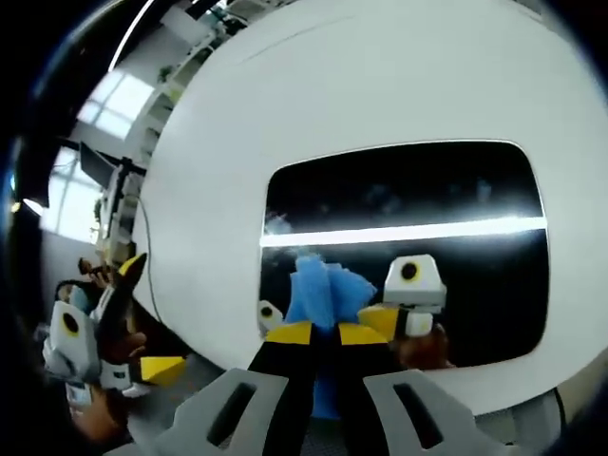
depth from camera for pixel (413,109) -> The depth is 140 mm.
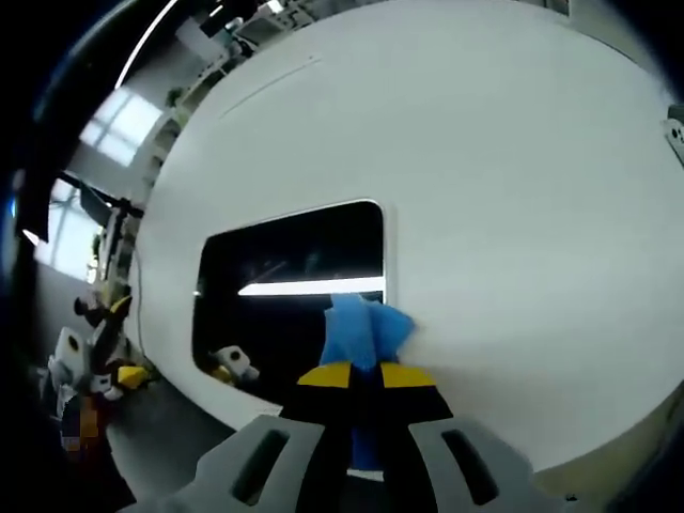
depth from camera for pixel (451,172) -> The depth is 150 mm.
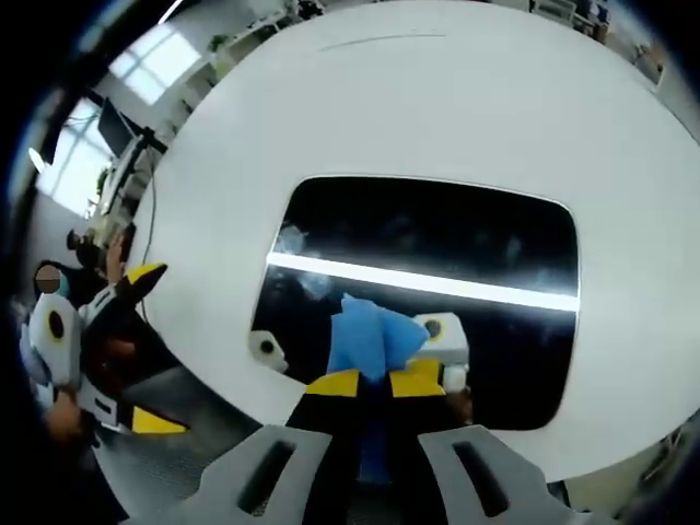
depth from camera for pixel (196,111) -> The depth is 481 mm.
